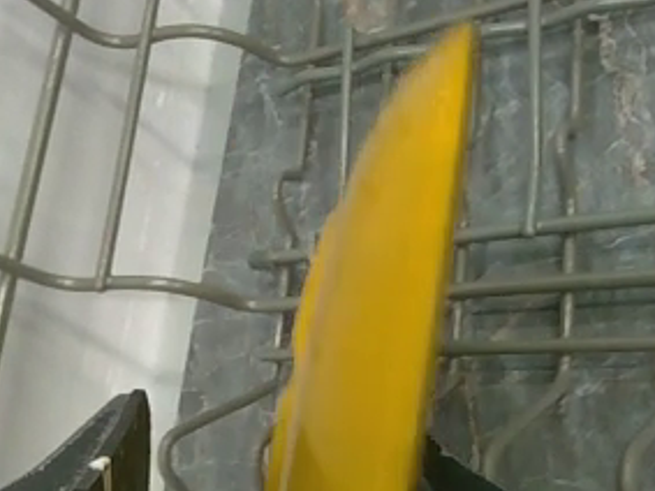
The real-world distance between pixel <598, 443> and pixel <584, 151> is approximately 76mm.
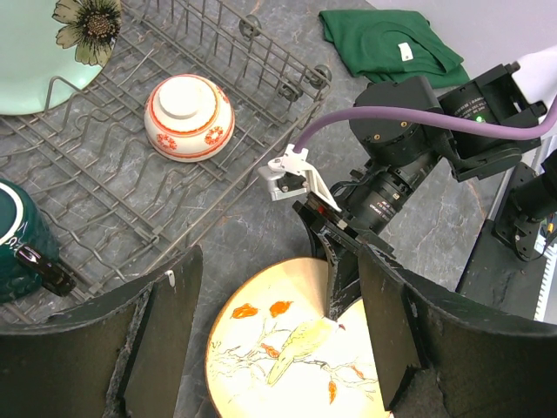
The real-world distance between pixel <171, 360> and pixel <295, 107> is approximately 483mm.
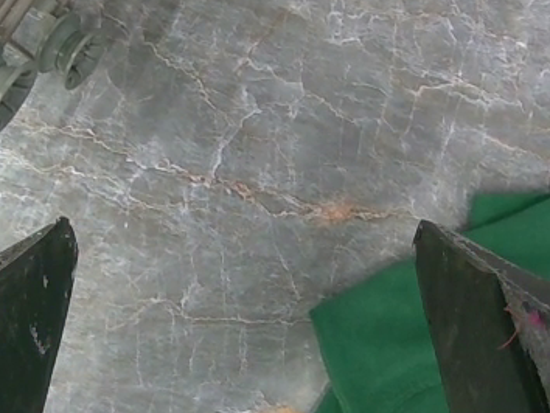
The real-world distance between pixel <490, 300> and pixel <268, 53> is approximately 208mm.
